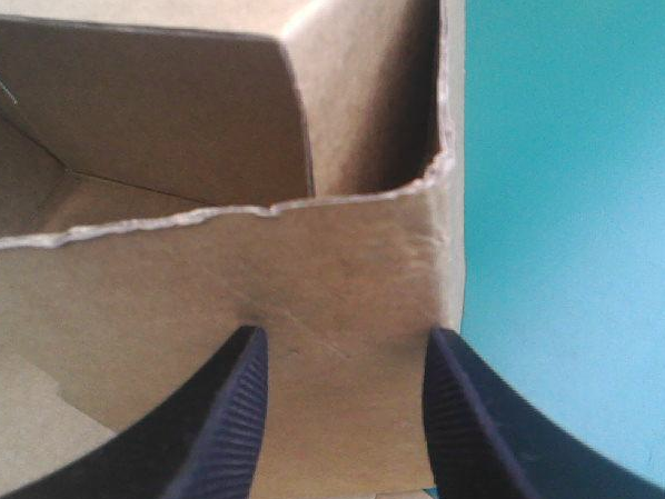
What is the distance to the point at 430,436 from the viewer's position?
0.374 feet

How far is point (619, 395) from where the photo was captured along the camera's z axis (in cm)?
24.0

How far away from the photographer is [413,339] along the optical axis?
12.9 cm

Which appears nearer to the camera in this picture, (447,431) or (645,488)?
(645,488)

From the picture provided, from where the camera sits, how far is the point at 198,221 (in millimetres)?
101

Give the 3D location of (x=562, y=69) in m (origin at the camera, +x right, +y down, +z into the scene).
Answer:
(0.139, -0.109, 0.328)

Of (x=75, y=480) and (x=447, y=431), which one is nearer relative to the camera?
(x=75, y=480)

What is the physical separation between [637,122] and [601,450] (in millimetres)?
176

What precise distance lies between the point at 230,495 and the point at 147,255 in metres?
0.048

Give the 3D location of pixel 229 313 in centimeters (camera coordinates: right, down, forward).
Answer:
(-2.3, 1.5, 12.6)

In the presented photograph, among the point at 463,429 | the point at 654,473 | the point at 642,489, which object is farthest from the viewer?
the point at 654,473

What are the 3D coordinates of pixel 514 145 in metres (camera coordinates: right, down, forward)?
(0.103, -0.060, 0.310)

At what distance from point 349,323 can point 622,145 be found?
0.241 m

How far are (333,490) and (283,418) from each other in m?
0.078

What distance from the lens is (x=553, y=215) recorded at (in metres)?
0.285

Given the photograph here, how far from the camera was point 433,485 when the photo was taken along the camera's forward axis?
226 millimetres

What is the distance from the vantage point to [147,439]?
0.077 m

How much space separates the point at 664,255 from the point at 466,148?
0.375 feet

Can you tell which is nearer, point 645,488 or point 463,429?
point 645,488

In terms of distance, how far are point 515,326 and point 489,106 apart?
0.454ft

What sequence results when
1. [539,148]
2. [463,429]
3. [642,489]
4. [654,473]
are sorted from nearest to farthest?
[642,489] < [463,429] < [654,473] < [539,148]

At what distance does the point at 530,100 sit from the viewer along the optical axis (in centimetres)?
32.2

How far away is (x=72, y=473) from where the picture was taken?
0.224ft
